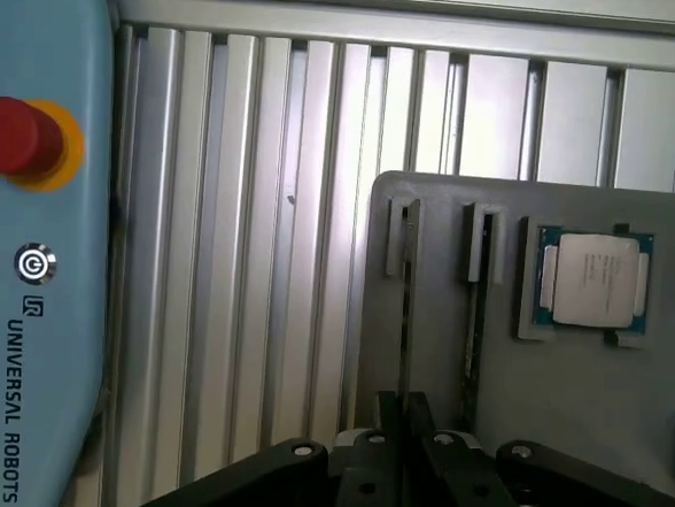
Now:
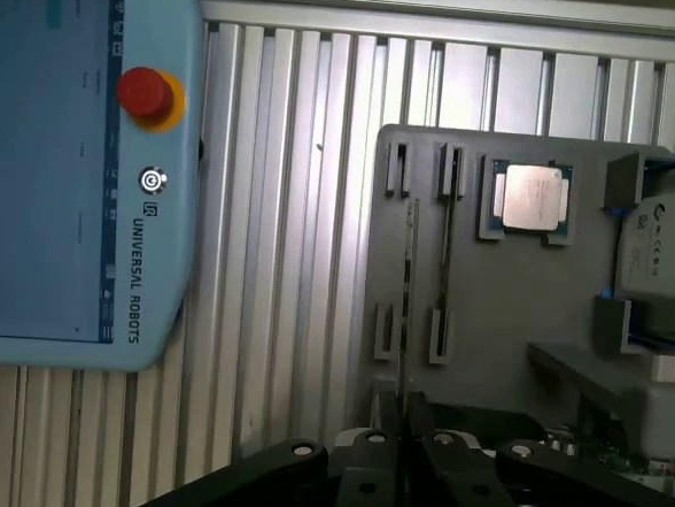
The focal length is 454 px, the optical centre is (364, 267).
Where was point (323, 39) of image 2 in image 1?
[295, 48]
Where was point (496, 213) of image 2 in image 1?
[543, 303]
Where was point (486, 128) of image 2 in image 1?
[526, 175]
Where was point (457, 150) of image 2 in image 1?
[490, 215]
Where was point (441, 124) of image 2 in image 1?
[463, 169]
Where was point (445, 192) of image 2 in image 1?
[473, 277]
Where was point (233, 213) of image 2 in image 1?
[169, 296]
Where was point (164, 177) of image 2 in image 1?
[53, 259]
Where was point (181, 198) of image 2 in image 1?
[82, 291]
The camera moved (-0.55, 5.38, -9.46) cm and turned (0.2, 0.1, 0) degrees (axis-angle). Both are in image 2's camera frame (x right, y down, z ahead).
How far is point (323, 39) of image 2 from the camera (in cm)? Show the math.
In image 1: (295, 48)
Lens distortion: small
With the camera's turn undone = (295, 48) rotated by (-0.2, -0.1, 0) degrees = (294, 50)
Disparity in x = 294 - 323 = -29 px
Pixels from centre = 294 - 364 = -70 px
Depth = (focal length × move right - pixels from centre × move ahead) / disparity = (454 × (-0.55) - (-70) × (-9.46)) / (-29) = (-249.7 - 662.2) / (-29) = -911.9 / (-29) = 31.4 cm
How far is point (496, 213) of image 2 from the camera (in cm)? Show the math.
In image 1: (543, 303)
Lens distortion: small
With the camera's turn undone = (543, 303) rotated by (-0.2, -0.1, 0) degrees = (542, 305)
Disparity in y = 305 - 213 = 92 px
Pixels from centre = 305 - 267 = 38 px
Depth = (focal length × move down - pixels from centre × move ahead) / disparity = (454 × 5.38 - 38 × (-9.46)) / 92 = (2442.52 - (-359.48)) / 92 = 2802 / 92 = 30.5 cm
